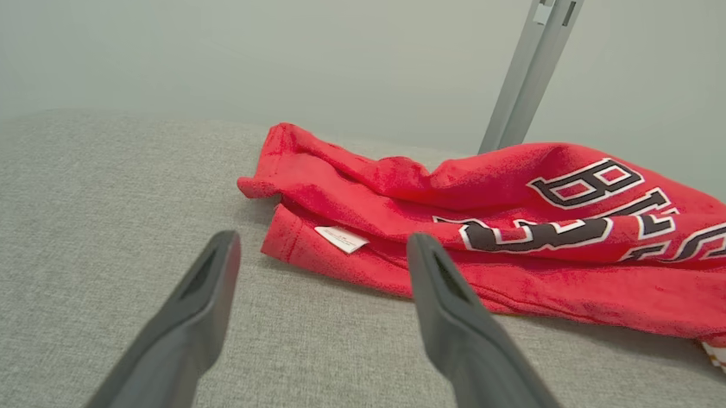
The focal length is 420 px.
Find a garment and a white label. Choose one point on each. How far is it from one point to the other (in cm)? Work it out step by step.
Garment: pixel (532, 236), depth ≈ 23.9 cm
White label: pixel (341, 238), depth ≈ 25.1 cm
Difference across the image ≈ 10.8 cm
Depth difference = 25.1 - 23.9 = 1.2 cm
Total distance = sqrt(difference across the image^2 + depth difference^2) = sqrt(10.8^2 + 1.2^2) = 10.9 cm
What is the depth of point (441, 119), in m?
0.72
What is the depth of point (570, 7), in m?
0.61
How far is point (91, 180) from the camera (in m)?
0.32
